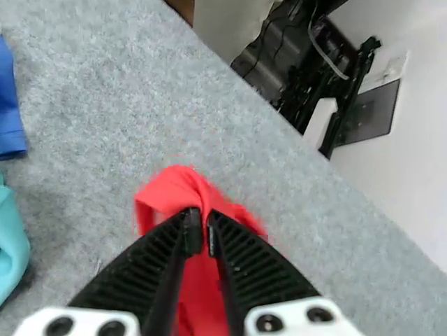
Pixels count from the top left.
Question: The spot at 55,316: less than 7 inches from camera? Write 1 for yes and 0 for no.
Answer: 1

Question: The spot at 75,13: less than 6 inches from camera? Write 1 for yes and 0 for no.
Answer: 0

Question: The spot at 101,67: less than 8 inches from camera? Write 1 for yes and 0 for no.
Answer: 0

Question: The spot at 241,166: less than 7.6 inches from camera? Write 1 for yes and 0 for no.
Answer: 0

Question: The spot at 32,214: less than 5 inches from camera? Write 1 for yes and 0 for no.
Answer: 0

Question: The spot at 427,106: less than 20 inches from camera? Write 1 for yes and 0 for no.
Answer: 0

